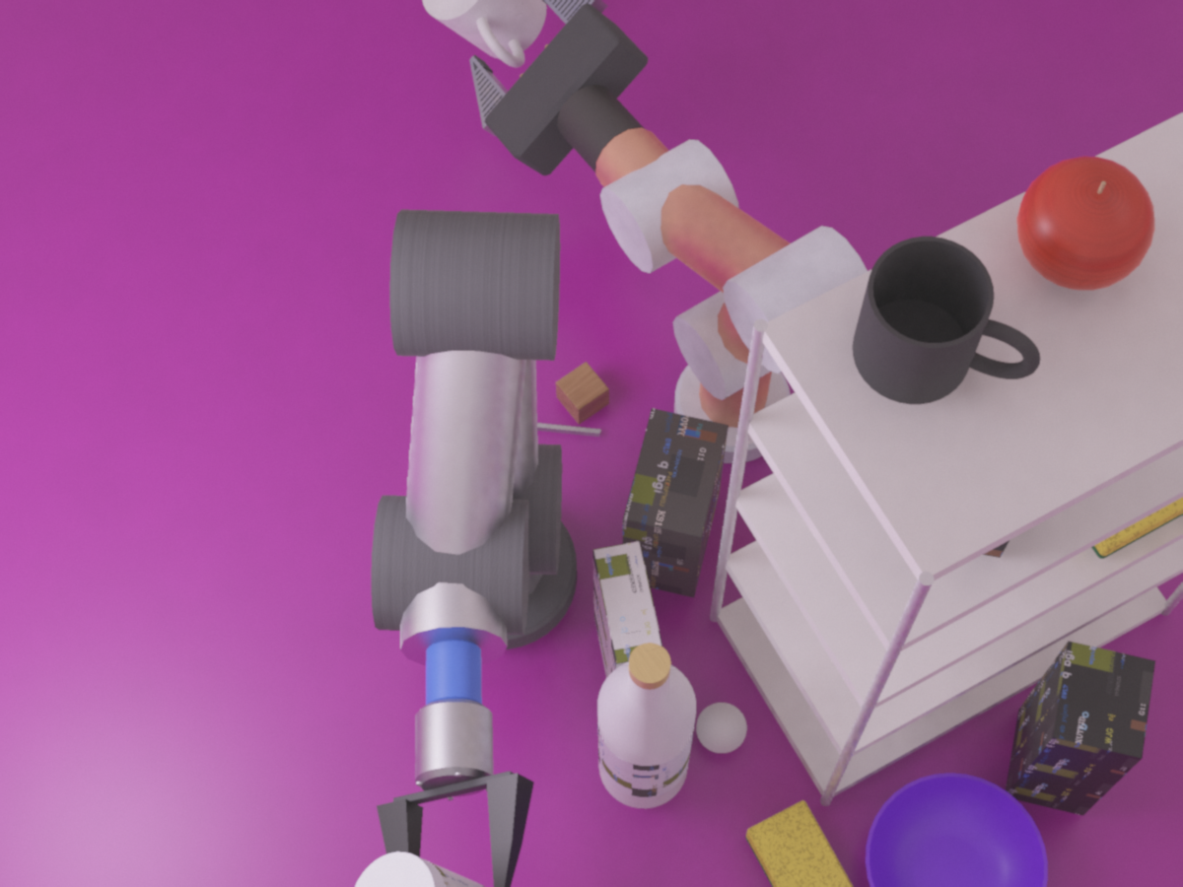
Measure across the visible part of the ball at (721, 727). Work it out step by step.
Physical span ≈ 4.1 cm
Edges: (721, 703), (721, 752)
Span in the image = 752 - 703 = 49 px
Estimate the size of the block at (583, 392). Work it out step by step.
Physical span ≈ 4.4 cm
Edges: (569, 372), (596, 412)
Span in the image = sqrt((596 - 569)^2 + (412 - 372)^2) = 48 px
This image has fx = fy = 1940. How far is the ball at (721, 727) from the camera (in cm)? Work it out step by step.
Depth = focal length * physical span / span in the image = 1940 * 4.1 / 49 = 162.3 cm
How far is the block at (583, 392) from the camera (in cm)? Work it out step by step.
Depth = focal length * physical span / span in the image = 1940 * 4.4 / 48 = 177.8 cm
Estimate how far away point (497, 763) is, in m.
1.67
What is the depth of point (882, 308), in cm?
118.7
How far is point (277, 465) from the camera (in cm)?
177.7
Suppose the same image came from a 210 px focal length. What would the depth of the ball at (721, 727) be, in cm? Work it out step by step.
Depth = focal length * physical span / span in the image = 210 * 4.1 / 49 = 17.6 cm
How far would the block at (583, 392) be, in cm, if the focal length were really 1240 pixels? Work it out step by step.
Depth = focal length * physical span / span in the image = 1240 * 4.4 / 48 = 113.7 cm
